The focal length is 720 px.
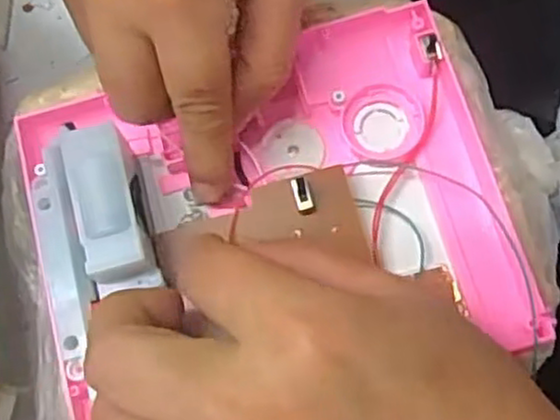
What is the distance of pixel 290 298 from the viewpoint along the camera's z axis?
187 mm

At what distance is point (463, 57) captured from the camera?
0.28 metres

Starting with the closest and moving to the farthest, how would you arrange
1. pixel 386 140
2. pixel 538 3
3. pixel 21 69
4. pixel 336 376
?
pixel 336 376
pixel 386 140
pixel 21 69
pixel 538 3

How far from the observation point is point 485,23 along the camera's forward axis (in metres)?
0.44

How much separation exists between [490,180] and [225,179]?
0.10 meters

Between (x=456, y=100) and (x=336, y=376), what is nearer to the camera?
(x=336, y=376)

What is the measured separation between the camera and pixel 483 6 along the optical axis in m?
0.44

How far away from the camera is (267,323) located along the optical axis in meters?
0.18

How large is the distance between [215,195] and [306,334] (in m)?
0.09

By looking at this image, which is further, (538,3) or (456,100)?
(538,3)

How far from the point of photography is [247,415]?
178 mm

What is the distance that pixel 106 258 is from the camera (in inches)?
8.97

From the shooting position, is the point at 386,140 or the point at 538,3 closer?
the point at 386,140

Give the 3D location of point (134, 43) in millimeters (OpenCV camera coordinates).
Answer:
(-44, -50, 217)

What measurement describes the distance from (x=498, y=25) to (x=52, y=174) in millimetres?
295

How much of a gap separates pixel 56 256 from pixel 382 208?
0.385ft

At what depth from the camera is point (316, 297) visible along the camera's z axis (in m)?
0.19

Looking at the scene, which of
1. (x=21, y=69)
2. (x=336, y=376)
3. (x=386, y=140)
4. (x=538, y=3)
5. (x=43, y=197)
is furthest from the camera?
(x=538, y=3)

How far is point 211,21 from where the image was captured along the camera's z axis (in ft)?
0.68

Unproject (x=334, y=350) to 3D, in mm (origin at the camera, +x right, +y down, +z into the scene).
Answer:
(14, 35, 179)

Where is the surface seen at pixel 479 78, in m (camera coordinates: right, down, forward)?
(0.075, -0.050, 0.276)

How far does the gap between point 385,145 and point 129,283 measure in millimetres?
109

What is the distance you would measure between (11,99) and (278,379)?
202mm
